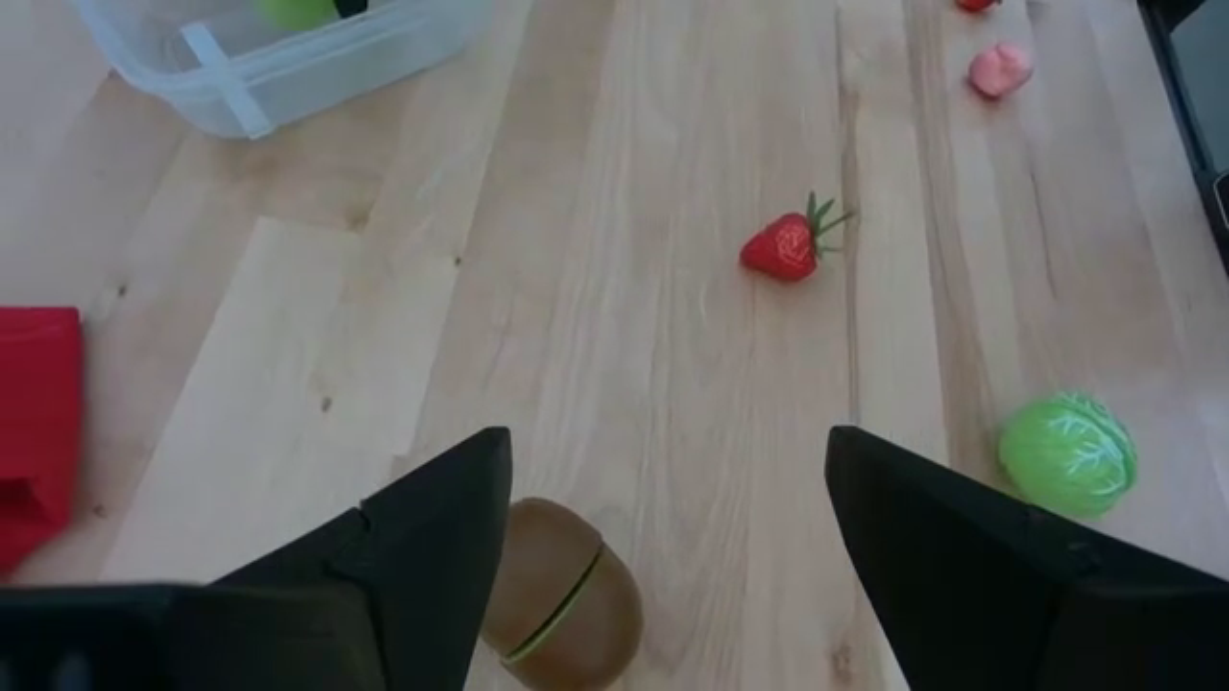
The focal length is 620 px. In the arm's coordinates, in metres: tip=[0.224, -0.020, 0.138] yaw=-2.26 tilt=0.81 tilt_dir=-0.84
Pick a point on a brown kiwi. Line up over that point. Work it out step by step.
Brown kiwi: pixel (559, 607)
Spot straight below the gripper: (599, 550)
Error right in the picture: about -0.012 m
Error up in the picture: about -0.018 m
Picture right, in the arm's axes = (cos(yaw), sin(yaw)) = (cos(-2.26), sin(-2.26)) = (-0.636, -0.772)
Picture up, in the arm's axes = (-sin(yaw), cos(yaw)) = (0.772, -0.636)
Move = error right * picture right + error up * picture up = -0.012 * (-0.636, -0.772) + (-0.018) * (0.772, -0.636) = (-0.006, 0.021) m
Goal = tip + move = (0.224, -0.020) + (-0.006, 0.021) = (0.218, 0.001) m
Length of the move = sqrt((-0.006)^2 + 0.021^2) = 0.022 m
Lined up before moving (within 0.02 m)? 0.022 >= 0.02, so no
